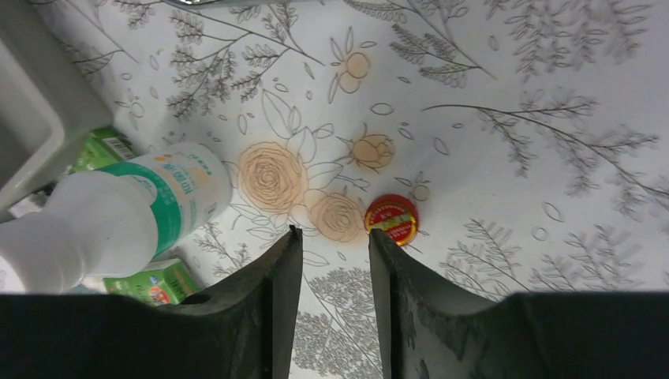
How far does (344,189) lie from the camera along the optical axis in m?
0.170

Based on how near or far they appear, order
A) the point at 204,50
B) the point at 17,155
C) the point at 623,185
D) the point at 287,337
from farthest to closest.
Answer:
the point at 17,155, the point at 204,50, the point at 623,185, the point at 287,337

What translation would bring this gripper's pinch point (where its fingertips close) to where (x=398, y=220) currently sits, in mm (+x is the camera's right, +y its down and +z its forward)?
(29, -6, 9)

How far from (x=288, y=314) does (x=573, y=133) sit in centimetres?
12.9

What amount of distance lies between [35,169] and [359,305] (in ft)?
0.611

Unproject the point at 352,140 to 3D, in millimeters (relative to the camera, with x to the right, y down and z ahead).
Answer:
(7, -25, 160)

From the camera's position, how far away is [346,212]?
17.4 cm

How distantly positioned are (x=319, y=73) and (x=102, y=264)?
116mm

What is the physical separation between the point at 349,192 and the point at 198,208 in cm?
7.3

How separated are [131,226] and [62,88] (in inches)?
3.95

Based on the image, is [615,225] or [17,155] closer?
[615,225]

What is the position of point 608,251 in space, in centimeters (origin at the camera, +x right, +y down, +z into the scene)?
(11.7, 2.5, 14.6)

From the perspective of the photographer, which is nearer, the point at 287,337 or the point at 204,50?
the point at 287,337

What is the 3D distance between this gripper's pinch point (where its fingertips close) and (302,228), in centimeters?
3.9

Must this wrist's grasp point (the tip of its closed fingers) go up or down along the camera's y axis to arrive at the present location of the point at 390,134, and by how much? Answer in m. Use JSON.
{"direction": "up", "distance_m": 0.045}

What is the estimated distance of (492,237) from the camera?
0.158 m

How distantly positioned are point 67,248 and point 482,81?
162 millimetres

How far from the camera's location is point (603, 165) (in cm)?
13.5

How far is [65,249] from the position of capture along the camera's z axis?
4.33 inches

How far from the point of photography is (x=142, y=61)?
0.577 feet

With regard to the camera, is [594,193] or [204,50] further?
[204,50]

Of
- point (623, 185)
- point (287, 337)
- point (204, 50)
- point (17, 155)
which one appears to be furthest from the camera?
point (17, 155)

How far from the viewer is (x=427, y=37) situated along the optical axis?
0.137 m

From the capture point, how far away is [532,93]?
134 millimetres

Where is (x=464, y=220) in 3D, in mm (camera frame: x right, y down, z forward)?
(59, 13, 159)

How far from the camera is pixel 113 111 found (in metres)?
0.192

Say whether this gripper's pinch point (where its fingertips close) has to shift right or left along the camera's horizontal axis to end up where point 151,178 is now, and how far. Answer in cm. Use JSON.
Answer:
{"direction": "left", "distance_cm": 7.8}
